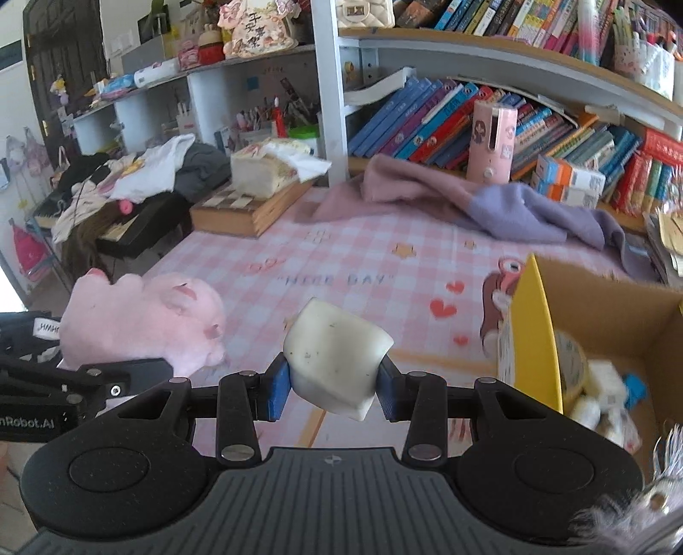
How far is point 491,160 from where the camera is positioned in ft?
1.597

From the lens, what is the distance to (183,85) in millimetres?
909

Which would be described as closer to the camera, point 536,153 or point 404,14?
point 404,14

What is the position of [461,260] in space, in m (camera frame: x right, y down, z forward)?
(0.190, -0.035, 0.438)

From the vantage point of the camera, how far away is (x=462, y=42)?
1.315ft

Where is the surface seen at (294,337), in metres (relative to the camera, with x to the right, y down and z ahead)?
(-0.016, 0.023, 0.138)

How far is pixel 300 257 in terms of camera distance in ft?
1.545

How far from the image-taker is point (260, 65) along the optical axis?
31.27 inches

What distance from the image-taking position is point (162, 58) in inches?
30.81

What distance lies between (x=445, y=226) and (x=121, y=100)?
42.88 inches

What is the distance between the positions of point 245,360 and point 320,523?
1.017ft

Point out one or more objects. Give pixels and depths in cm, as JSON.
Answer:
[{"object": "white squishy cube", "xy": [337, 354], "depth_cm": 13.1}, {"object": "tape roll", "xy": [571, 367], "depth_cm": 25.2}, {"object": "yellow cardboard box", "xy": [529, 337], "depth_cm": 22.2}, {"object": "pink bottle", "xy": [490, 141], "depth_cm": 46.4}]

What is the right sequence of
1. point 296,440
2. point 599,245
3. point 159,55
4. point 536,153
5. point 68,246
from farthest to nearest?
point 159,55 > point 68,246 > point 536,153 > point 599,245 > point 296,440

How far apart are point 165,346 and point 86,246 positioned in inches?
26.52

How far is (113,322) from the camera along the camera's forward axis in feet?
0.445

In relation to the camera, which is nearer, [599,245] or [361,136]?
[599,245]

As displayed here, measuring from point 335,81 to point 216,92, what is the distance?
1.481 ft

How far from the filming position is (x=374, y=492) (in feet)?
0.152
